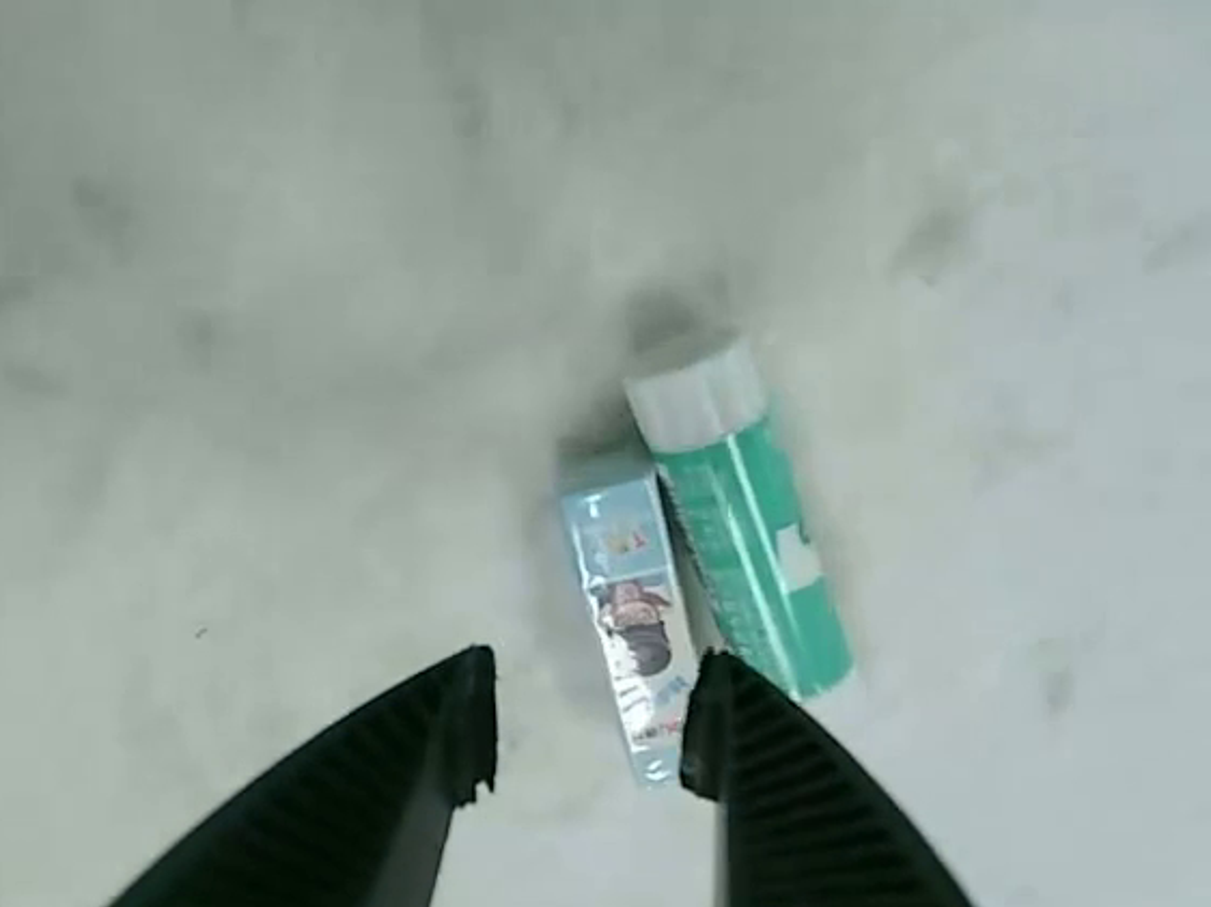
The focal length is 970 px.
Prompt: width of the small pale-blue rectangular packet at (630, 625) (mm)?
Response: 16

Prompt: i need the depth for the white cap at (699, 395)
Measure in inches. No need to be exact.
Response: 6

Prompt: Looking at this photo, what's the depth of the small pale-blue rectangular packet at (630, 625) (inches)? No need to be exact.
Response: 6

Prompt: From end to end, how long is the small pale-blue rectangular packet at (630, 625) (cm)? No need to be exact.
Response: 6

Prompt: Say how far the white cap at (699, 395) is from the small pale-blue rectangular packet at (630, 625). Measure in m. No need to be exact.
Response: 0.04

